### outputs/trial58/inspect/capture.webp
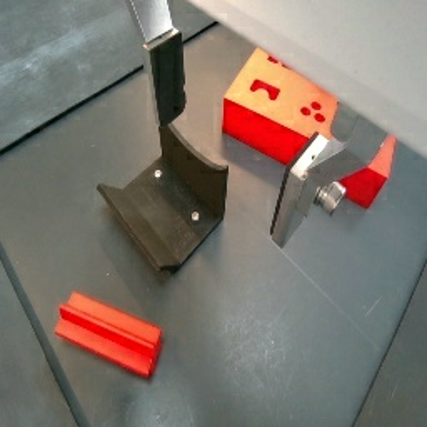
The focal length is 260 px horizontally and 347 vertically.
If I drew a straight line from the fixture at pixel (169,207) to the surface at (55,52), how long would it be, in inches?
11.1 inches.

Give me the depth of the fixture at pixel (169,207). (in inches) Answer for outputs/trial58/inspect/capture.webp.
13.4 inches.

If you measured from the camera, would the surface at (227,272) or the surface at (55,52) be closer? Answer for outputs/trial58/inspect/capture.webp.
The surface at (227,272).

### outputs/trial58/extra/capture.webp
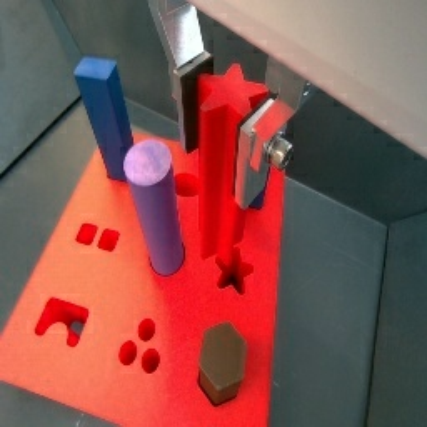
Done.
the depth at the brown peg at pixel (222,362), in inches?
6.6 inches.

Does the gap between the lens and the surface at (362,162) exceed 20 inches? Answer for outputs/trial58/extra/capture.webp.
No.

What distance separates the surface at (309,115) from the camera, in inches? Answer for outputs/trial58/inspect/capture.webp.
14.3 inches.

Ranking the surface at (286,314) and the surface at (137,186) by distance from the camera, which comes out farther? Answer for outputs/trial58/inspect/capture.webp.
The surface at (137,186).

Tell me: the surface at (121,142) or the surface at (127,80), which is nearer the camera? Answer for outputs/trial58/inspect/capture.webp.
The surface at (121,142).

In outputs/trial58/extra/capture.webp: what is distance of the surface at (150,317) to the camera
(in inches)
9.0 inches.

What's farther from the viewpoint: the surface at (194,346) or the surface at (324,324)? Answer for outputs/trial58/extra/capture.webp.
The surface at (324,324).

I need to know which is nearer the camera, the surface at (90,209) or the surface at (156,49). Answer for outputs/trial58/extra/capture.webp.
The surface at (90,209).

